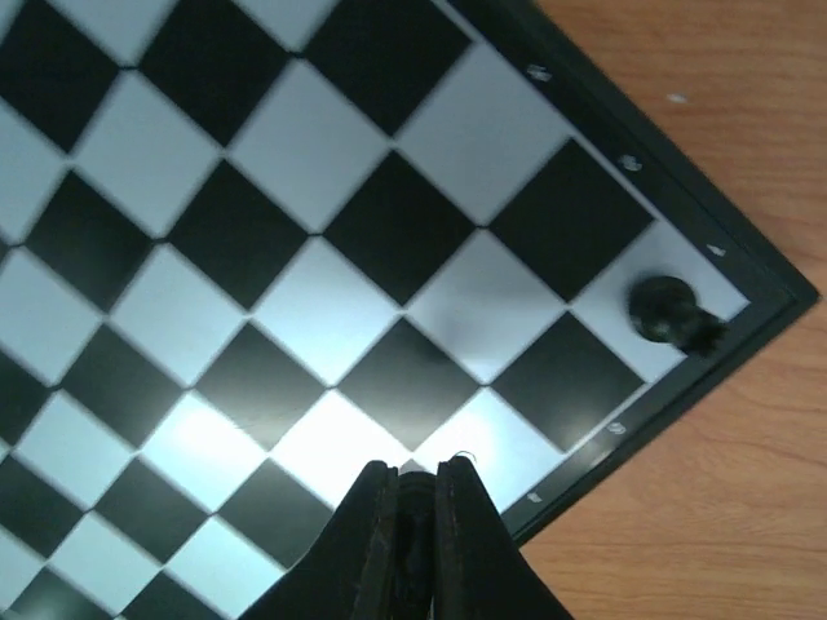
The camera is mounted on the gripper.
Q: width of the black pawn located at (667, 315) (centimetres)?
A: 1.6
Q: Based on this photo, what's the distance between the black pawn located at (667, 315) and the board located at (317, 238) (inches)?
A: 3.6
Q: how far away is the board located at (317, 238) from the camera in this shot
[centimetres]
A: 13.8
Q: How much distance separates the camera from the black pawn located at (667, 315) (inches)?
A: 4.9
